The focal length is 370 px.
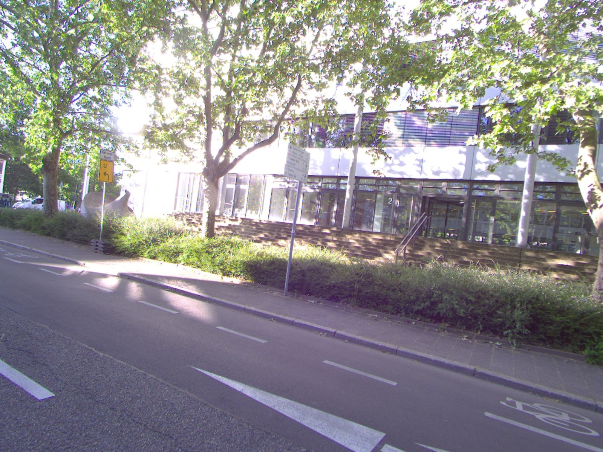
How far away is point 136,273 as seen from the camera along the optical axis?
9.79 m

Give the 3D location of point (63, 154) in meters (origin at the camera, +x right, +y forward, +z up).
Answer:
(-11.89, 18.25, 3.43)

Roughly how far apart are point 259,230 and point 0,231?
11775mm

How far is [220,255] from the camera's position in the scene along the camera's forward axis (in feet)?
36.1

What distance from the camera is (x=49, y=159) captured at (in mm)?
16464

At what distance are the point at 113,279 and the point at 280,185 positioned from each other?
18198 mm

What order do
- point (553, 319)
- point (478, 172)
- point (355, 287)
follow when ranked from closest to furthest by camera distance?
point (553, 319) → point (355, 287) → point (478, 172)

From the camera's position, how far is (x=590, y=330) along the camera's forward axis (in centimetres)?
645

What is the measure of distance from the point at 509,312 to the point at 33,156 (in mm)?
18969

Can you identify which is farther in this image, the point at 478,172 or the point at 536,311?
the point at 478,172

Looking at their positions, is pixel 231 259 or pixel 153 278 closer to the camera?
pixel 153 278

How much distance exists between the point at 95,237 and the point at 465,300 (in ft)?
40.8

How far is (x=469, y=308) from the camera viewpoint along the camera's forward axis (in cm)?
744

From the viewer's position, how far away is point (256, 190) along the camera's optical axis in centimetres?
3659

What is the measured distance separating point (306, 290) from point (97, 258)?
7.20m

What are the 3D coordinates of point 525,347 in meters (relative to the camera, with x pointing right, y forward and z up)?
(4.03, 6.82, -2.11)

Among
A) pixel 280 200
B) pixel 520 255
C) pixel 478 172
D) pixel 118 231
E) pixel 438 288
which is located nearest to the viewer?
pixel 438 288

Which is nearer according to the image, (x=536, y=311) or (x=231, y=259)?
(x=536, y=311)

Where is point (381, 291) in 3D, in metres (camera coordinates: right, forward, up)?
(1.81, 8.46, -1.43)

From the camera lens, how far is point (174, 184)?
3058cm

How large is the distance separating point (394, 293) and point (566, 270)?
26.8 ft

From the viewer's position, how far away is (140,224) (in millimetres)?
12924

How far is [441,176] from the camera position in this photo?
66.4ft
